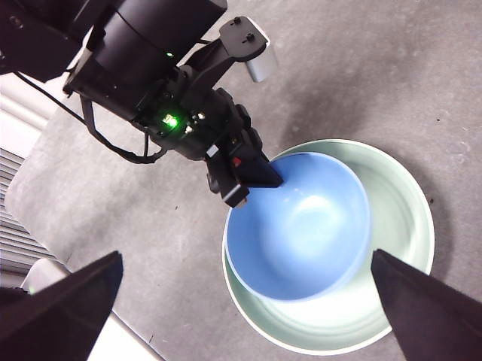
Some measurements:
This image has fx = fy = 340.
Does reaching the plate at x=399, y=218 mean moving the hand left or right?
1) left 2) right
2) right
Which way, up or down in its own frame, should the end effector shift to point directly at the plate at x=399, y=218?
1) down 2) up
1) down
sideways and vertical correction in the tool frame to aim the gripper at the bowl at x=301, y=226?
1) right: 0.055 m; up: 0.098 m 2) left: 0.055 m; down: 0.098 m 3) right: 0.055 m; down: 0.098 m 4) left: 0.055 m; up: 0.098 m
3) right: 0.055 m; down: 0.098 m
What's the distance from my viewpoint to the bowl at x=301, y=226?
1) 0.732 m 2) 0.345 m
2) 0.345 m
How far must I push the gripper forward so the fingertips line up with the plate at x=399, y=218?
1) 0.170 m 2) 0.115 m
1) 0.170 m
